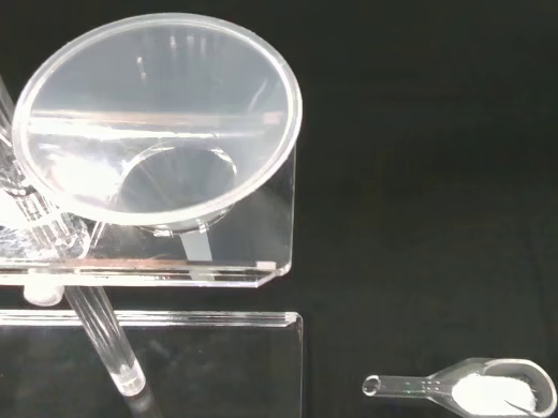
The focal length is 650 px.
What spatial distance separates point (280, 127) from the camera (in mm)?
215

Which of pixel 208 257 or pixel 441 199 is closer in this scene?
pixel 208 257

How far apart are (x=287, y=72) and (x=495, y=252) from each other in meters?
0.27

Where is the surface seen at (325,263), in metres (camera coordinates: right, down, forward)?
(0.032, 0.037, 0.442)

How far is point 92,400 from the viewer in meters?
0.39

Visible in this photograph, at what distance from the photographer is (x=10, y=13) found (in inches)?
24.84

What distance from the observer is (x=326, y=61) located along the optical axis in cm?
57.3

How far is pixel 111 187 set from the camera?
23.1 cm

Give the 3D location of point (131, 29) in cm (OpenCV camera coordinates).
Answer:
(-5.2, -6.3, 23.3)

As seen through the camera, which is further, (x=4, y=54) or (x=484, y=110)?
(x=4, y=54)

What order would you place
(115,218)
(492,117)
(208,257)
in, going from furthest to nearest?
(492,117) → (208,257) → (115,218)

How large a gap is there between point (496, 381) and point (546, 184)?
172 mm

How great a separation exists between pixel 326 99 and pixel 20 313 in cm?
28.4

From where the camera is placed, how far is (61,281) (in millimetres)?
229

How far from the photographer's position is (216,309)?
42.2 cm

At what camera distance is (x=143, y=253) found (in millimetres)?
227

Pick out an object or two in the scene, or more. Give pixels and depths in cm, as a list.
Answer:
- scoop [486,390]: 37.0 cm

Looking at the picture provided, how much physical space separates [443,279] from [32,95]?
298 millimetres
